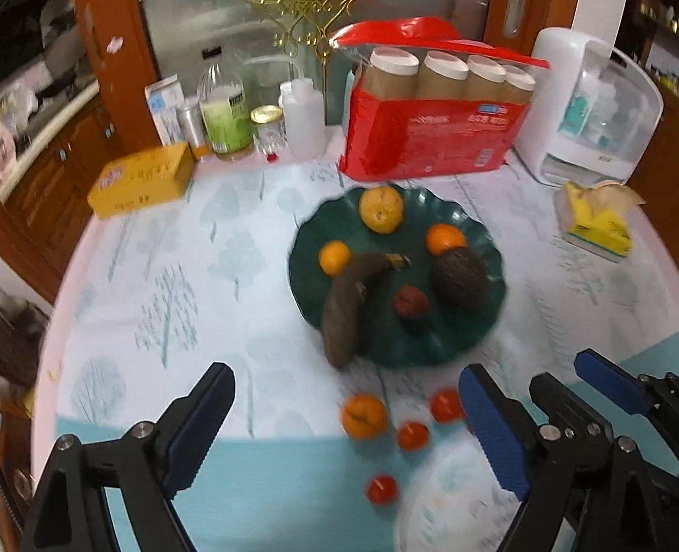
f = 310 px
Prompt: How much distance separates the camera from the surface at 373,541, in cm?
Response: 19 cm

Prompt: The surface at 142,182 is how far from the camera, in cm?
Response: 38 cm

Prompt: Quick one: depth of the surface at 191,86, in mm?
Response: 427 mm

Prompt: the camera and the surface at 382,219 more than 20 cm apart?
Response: yep

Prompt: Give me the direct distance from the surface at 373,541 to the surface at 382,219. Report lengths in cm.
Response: 33 cm

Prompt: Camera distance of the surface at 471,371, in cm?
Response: 10 cm

